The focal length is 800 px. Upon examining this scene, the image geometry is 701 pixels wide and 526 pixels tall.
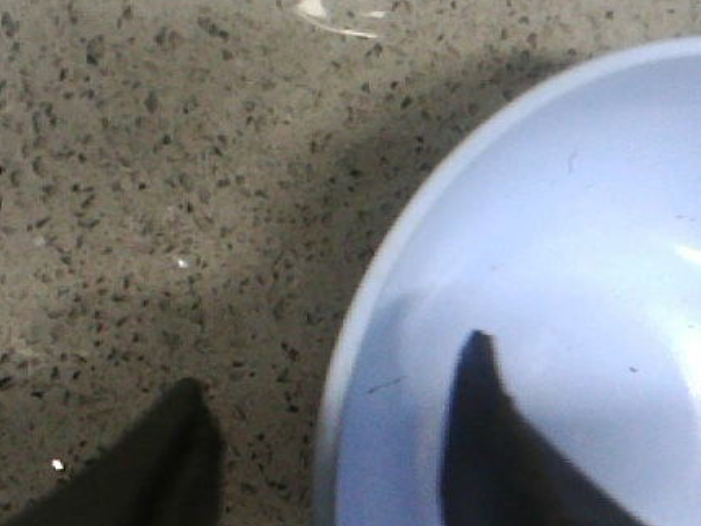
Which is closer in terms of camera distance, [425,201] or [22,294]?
[425,201]

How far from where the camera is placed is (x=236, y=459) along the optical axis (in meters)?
0.155

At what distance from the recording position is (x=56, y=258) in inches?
5.97

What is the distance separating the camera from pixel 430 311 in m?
0.149

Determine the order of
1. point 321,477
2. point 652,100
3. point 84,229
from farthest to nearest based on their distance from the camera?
point 84,229
point 652,100
point 321,477

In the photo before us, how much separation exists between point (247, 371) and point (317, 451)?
5.1 cm

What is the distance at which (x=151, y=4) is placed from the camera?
0.526 ft

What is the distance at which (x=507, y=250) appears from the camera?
153 mm

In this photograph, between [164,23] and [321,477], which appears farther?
[164,23]

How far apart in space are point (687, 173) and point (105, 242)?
0.110 meters

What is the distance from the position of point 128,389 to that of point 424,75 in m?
0.089

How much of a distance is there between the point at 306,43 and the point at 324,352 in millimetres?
64

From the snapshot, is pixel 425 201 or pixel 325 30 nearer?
pixel 425 201

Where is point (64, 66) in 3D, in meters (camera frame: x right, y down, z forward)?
(-0.055, -0.038, 0.155)

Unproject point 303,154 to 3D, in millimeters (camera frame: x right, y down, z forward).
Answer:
(-10, -22, 164)

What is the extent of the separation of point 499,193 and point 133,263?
0.232ft

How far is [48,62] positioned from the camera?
15.5cm

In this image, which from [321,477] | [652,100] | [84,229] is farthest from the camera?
[84,229]

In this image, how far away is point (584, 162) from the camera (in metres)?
0.142

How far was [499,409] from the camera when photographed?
0.363ft

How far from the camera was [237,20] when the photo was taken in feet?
0.538

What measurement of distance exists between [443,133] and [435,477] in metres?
0.072

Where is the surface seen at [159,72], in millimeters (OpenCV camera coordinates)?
(-38, -38, 159)
